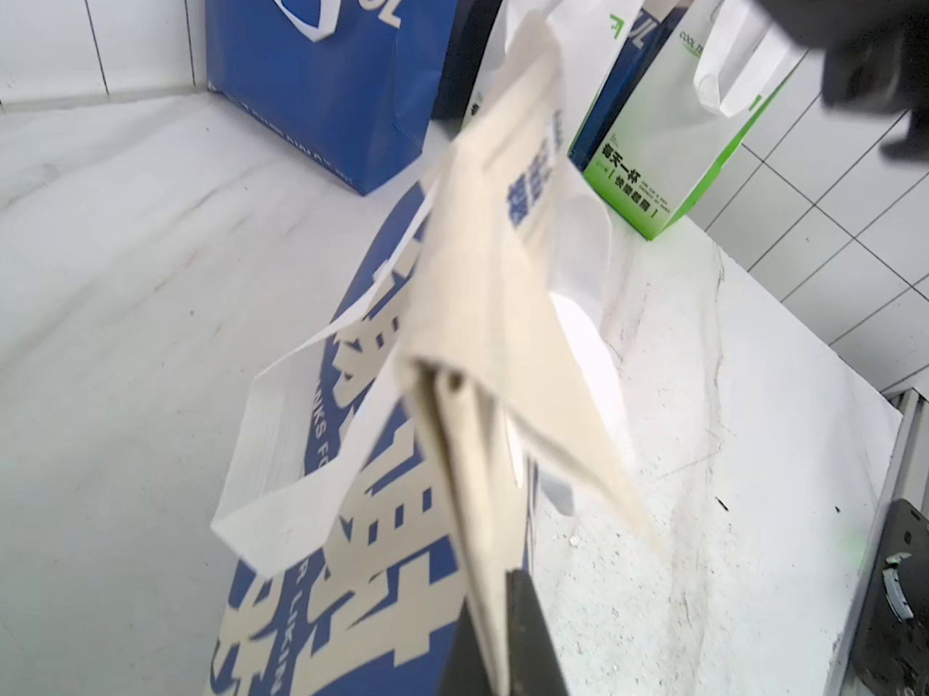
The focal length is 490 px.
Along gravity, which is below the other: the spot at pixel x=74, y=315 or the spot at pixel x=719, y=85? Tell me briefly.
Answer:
The spot at pixel x=74, y=315 is lower.
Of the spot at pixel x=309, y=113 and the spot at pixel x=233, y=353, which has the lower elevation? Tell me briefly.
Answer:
The spot at pixel x=233, y=353 is lower.
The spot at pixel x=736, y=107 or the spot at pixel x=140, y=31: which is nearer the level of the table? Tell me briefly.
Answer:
The spot at pixel x=140, y=31 is lower.
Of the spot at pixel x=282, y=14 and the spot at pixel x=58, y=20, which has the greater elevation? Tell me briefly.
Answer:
It's the spot at pixel x=282, y=14.
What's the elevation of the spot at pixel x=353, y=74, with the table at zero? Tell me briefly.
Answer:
It's 102 mm up.
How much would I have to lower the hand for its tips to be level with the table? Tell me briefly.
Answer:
I'd estimate 216 mm.
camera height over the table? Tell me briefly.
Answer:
The camera is at 314 mm.
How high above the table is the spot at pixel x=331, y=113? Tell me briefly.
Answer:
It's 62 mm up.
